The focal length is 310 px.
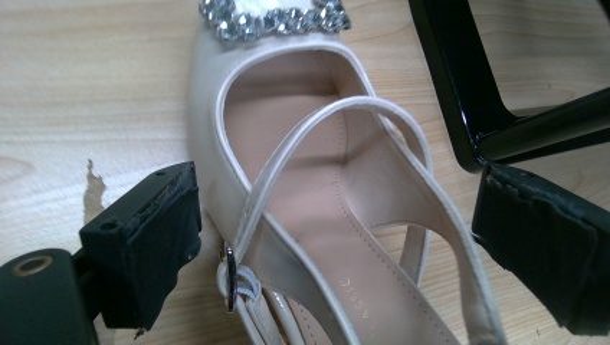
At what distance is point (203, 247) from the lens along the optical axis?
5.24 inches

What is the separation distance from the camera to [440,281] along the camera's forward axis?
0.552 ft

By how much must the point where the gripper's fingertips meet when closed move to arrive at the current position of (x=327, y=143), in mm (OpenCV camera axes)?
(1, -16, 41)

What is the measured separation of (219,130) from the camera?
0.319 ft

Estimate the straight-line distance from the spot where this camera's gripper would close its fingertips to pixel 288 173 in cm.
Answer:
3.9

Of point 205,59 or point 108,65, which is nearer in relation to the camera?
point 205,59

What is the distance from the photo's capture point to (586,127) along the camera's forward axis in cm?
13.6

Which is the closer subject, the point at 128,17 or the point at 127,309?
the point at 127,309

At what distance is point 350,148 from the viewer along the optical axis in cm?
14.5

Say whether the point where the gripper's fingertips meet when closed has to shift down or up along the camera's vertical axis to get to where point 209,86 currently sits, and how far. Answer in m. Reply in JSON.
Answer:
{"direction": "up", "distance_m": 0.030}

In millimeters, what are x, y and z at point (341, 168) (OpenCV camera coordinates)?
(18, -2, 153)

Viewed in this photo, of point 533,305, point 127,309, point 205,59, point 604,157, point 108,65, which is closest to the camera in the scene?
point 127,309

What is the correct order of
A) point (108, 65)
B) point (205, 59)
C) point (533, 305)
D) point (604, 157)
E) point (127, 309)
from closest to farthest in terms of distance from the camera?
point (127, 309), point (205, 59), point (108, 65), point (533, 305), point (604, 157)

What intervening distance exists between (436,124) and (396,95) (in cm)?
3.1

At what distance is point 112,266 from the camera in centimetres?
6.0

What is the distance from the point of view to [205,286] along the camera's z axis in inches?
5.11

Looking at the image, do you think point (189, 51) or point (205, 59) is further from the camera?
point (189, 51)

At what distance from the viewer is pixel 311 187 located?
0.149 meters

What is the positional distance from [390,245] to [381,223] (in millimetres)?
43

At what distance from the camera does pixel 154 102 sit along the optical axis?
140mm

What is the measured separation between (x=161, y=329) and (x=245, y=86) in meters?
0.108

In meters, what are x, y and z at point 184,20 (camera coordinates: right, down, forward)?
(-0.059, -0.075, 0.153)

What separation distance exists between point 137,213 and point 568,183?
0.271 m

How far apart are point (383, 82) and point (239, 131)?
9.5 centimetres

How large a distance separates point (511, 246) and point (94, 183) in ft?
0.481

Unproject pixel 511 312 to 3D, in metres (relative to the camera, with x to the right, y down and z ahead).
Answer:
(0.119, 0.081, 0.179)

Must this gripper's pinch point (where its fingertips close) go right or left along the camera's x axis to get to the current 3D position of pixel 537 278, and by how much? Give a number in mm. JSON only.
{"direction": "right", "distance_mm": 46}
